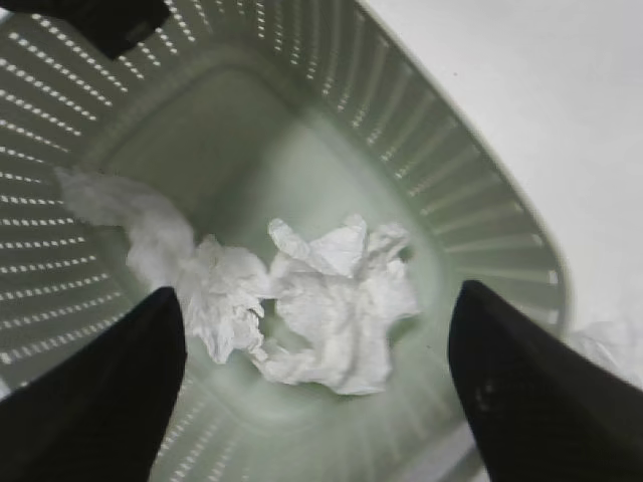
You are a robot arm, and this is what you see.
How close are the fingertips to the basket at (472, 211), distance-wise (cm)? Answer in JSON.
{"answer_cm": 15.7}

